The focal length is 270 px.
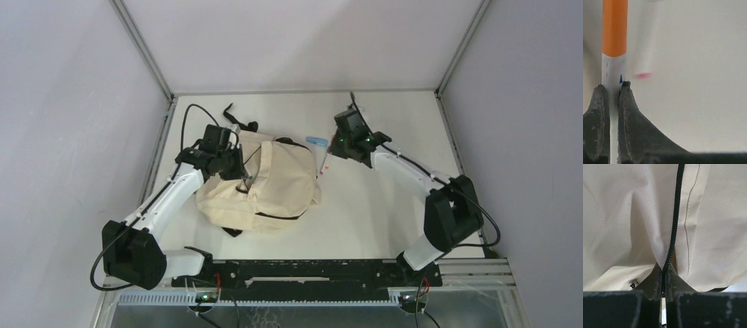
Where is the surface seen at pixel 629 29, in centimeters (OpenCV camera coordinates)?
(-3.6, -5.3, 26.6)

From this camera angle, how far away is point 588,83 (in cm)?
24.5

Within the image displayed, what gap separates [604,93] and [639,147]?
0.192 ft

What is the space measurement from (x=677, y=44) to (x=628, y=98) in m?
0.15

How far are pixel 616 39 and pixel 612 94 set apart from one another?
2.7cm

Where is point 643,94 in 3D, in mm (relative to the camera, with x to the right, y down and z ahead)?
(-24, 13, 281)

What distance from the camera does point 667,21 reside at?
0.844 feet

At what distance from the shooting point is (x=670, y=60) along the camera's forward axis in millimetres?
267

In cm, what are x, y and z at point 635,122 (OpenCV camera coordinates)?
(-1.1, 1.4, 9.6)

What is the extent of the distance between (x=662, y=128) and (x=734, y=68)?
0.09 meters

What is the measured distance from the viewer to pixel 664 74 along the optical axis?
10.72 inches

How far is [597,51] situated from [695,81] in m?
0.10

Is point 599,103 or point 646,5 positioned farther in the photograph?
point 646,5

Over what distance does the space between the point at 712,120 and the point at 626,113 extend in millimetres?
183

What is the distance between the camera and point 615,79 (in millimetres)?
129

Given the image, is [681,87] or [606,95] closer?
[606,95]

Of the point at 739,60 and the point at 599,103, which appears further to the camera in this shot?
the point at 739,60

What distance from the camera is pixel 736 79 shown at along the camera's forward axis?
262 mm

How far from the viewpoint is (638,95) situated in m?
0.28

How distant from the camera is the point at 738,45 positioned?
253mm

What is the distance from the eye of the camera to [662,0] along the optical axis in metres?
0.25
